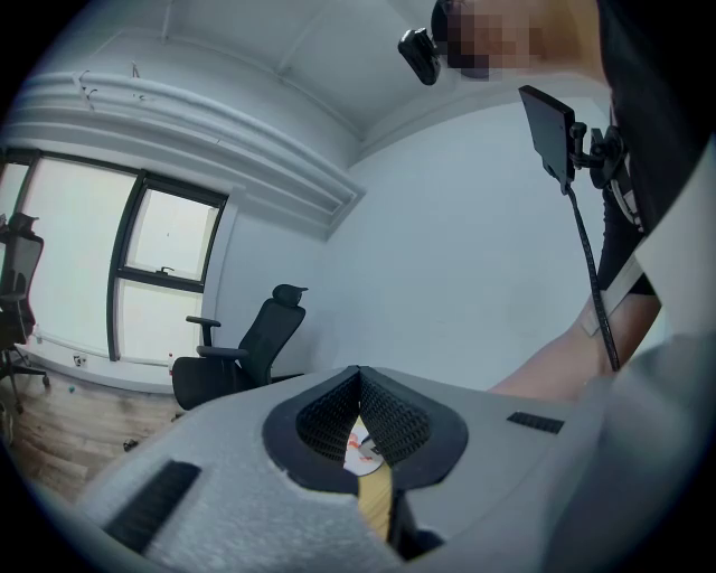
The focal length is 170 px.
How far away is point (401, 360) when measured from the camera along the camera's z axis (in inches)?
38.51

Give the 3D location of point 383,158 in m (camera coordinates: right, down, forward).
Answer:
(0.239, -1.206, 1.374)

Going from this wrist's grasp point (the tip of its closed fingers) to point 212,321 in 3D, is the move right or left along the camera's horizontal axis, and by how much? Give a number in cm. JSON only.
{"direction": "left", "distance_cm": 103.2}

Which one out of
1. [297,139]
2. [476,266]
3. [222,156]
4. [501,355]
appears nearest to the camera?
[501,355]

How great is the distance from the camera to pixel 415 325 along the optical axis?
3.145 feet

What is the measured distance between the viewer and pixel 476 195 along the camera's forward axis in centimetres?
78.7

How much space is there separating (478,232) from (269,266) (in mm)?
1597

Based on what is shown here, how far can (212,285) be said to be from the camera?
1102 mm

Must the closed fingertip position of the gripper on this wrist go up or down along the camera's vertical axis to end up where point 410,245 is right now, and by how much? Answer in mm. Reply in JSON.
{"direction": "up", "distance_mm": 313}

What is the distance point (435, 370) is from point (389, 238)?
0.912 m

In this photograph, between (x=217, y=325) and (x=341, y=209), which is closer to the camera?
(x=217, y=325)

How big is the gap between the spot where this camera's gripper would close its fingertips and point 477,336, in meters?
0.858

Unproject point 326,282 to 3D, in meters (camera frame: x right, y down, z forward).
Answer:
(-0.318, -0.025, 1.662)

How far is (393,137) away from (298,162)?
115.3cm

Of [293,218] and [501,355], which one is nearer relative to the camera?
[501,355]

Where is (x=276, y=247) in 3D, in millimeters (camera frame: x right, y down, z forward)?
(-752, -346, 1458)

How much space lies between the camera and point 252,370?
95.1cm

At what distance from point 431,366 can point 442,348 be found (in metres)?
0.123

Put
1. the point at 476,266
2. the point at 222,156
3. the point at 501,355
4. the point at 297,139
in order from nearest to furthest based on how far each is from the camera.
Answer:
the point at 501,355
the point at 476,266
the point at 222,156
the point at 297,139

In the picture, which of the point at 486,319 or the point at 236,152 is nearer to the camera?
the point at 486,319

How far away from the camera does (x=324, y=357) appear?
1.510 m

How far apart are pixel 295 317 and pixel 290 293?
0.227 meters

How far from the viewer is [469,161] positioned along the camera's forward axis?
816 millimetres

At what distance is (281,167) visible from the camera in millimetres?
1229

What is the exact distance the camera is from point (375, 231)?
51.44 inches

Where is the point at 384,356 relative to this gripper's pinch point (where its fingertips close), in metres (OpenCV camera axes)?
(0.167, 0.424, 0.960)

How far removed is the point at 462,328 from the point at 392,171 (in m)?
1.317
